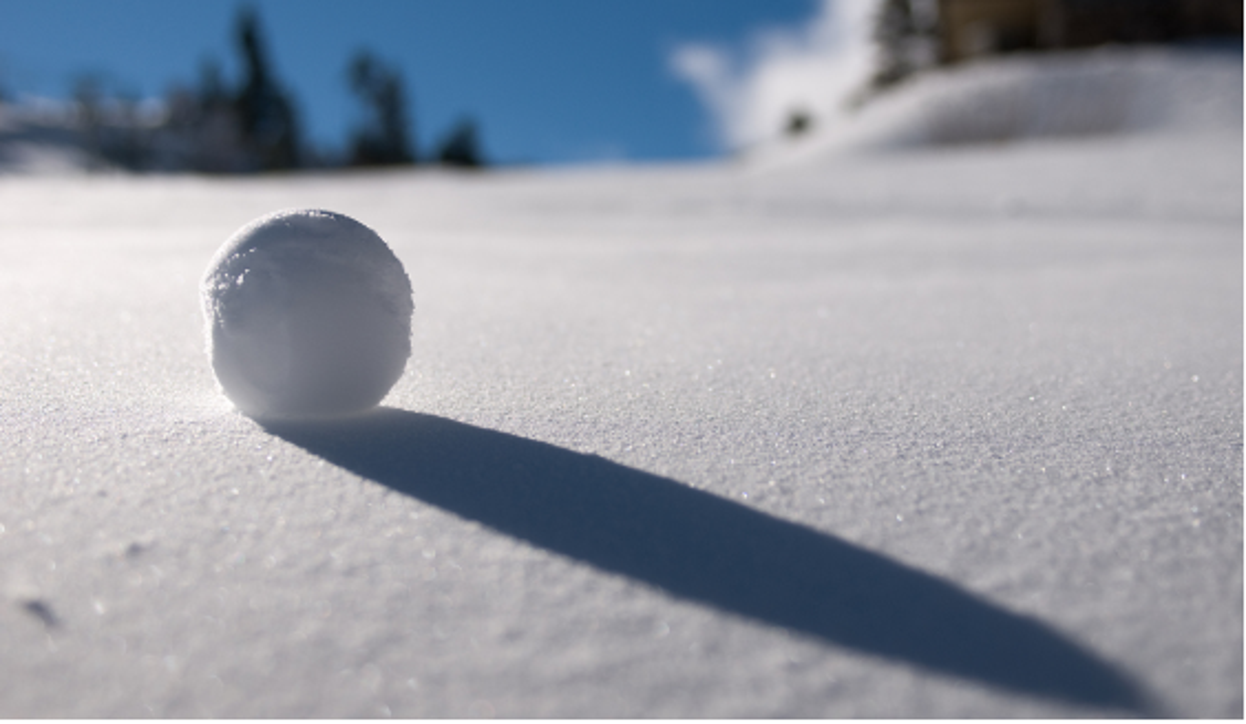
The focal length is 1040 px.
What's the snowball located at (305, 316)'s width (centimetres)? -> 9
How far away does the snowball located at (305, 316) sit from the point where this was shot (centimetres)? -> 41
